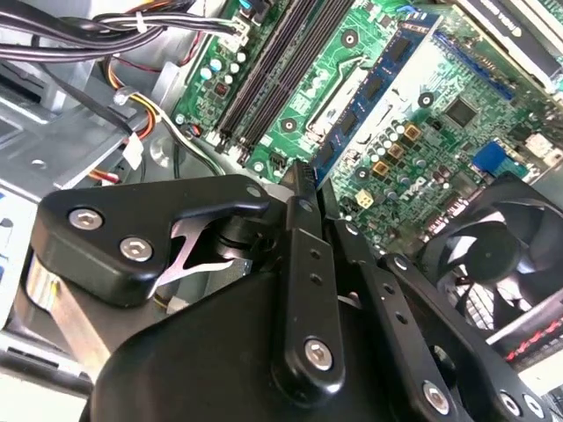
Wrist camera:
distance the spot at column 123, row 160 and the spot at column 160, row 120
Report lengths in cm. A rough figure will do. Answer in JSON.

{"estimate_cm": 6}

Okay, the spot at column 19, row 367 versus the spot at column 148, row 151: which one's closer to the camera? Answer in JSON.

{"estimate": "spot at column 19, row 367"}

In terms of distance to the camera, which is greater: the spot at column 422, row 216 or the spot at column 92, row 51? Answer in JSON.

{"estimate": "spot at column 422, row 216"}

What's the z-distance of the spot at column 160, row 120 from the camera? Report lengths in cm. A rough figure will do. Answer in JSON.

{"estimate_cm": 26}

